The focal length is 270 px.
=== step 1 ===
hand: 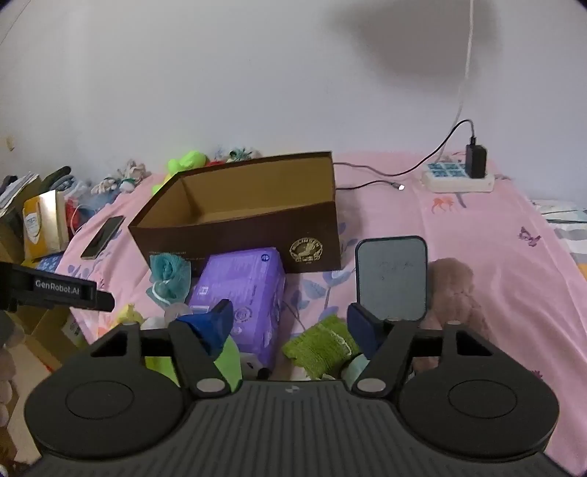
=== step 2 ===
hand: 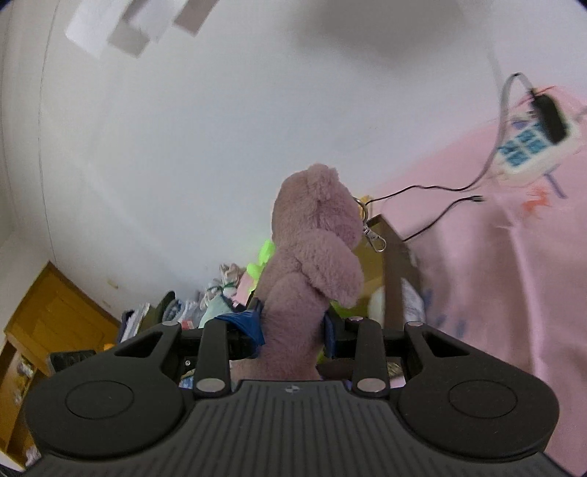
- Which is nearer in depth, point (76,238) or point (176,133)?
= point (176,133)
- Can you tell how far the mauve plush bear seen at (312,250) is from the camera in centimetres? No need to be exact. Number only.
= 12
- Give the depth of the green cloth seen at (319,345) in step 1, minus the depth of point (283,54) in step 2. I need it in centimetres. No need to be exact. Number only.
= -22
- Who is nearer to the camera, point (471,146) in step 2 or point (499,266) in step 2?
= point (499,266) in step 2
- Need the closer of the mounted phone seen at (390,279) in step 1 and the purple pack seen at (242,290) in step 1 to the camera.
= mounted phone
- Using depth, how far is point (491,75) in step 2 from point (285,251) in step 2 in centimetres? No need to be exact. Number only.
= 59
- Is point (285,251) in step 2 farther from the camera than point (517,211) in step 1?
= no
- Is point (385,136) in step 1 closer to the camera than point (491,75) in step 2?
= no
